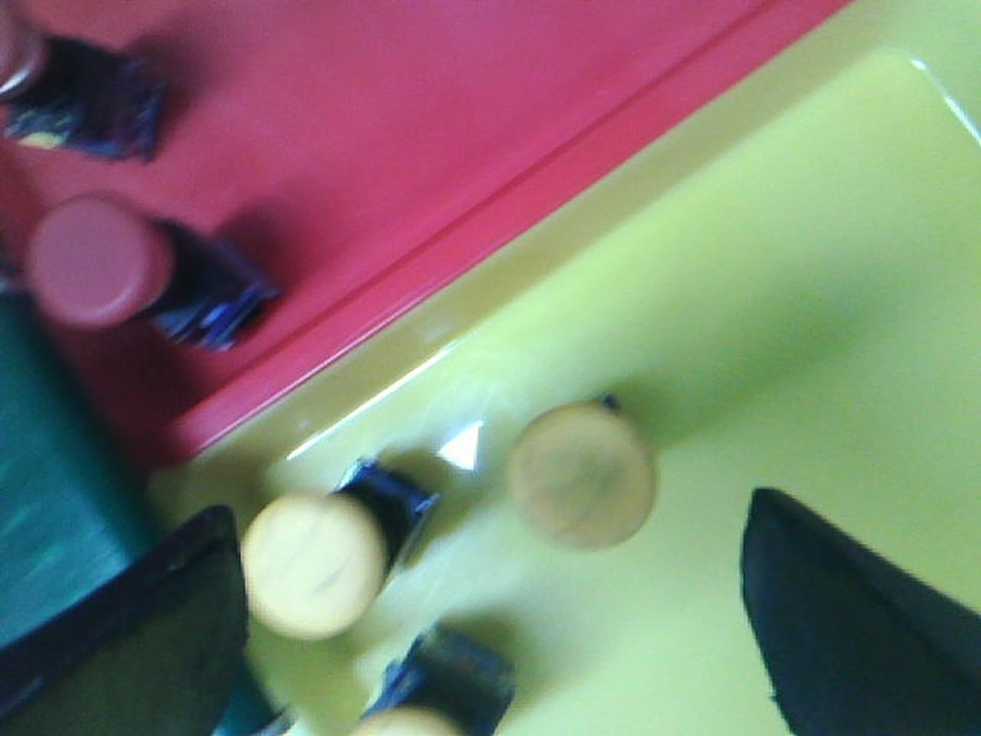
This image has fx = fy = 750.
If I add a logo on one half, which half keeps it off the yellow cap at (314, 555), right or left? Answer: Right.
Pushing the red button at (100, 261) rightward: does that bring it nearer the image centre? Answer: Yes.
